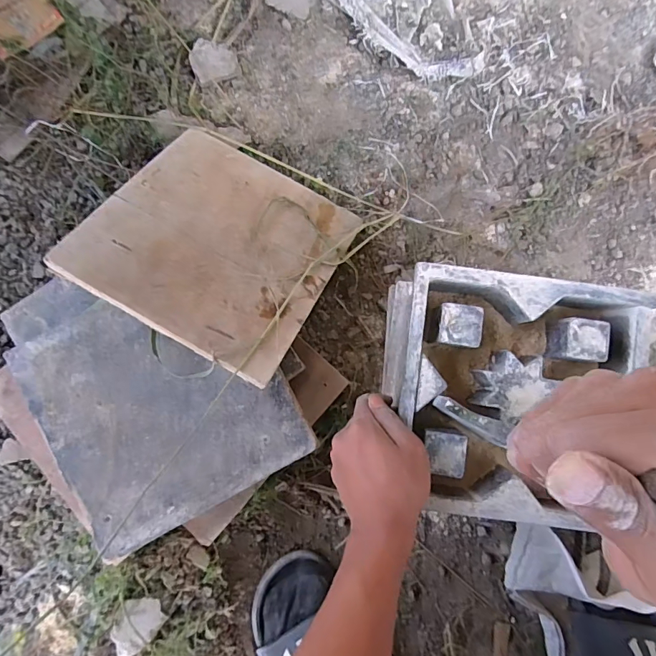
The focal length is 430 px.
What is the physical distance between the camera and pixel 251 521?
526mm

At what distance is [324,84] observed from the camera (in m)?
0.561

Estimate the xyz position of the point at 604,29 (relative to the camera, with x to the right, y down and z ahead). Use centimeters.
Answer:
(36.4, -39.3, 56.8)

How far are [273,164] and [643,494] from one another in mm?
519

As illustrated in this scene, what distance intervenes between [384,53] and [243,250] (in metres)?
0.332

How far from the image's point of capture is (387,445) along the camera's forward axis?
1.212 ft

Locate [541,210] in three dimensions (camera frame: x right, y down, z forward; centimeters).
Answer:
(26.9, -14.8, 54.6)

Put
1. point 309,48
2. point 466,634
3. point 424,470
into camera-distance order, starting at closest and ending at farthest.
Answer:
point 424,470, point 466,634, point 309,48

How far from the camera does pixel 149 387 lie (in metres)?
0.455

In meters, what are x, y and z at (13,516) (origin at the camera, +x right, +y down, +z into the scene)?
(-0.372, 0.223, 0.512)

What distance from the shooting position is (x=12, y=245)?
53.8 centimetres

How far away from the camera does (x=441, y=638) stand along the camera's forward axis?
0.511 meters

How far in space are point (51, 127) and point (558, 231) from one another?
63.5 cm

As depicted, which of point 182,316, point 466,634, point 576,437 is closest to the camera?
point 576,437

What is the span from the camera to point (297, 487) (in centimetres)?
52.7

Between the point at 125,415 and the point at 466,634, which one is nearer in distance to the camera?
the point at 125,415

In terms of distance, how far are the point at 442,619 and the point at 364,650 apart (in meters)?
0.300

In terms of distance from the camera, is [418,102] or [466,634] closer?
[466,634]

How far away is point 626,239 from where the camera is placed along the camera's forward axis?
0.548m

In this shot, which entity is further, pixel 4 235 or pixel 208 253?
pixel 4 235

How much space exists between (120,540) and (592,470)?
455 mm

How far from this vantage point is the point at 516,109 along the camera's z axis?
55.9 centimetres

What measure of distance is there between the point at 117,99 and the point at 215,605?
0.616m
